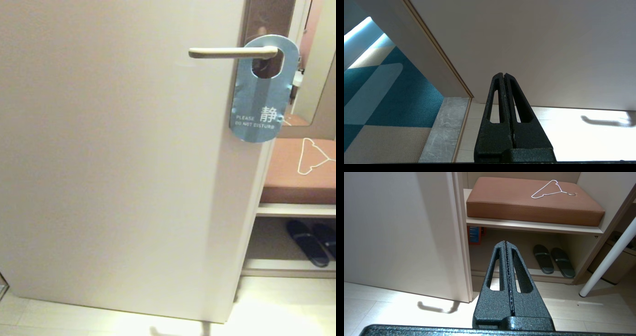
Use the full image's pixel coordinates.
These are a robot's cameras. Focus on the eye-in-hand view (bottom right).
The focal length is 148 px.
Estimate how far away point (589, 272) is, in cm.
101.3
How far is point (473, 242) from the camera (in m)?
1.182
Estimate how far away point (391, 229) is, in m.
0.595
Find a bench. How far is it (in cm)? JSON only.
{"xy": [533, 204], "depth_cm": 72.3}
